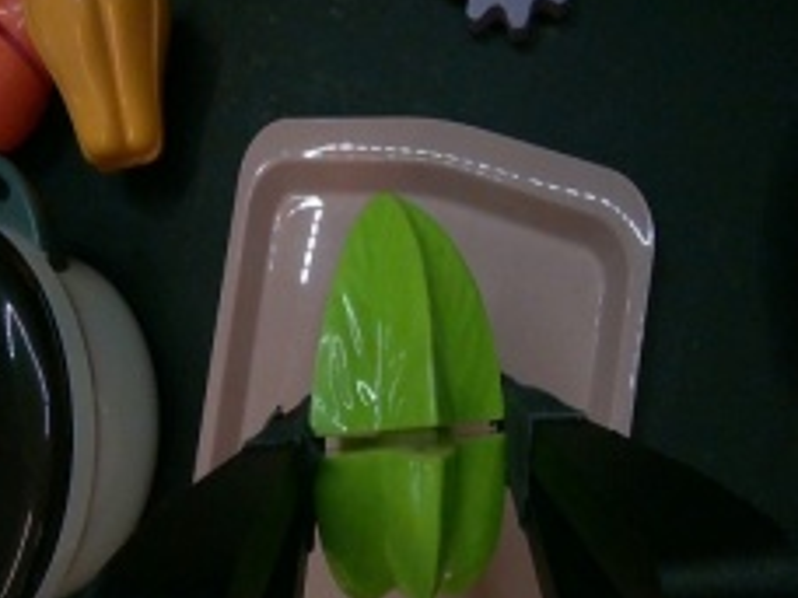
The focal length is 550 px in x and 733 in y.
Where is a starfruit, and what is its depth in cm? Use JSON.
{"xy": [400, 375], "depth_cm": 11.3}
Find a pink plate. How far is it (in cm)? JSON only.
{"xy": [568, 288], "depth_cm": 19.2}
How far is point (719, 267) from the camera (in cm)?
18.5
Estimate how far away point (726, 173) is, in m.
0.18
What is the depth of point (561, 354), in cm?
19.3
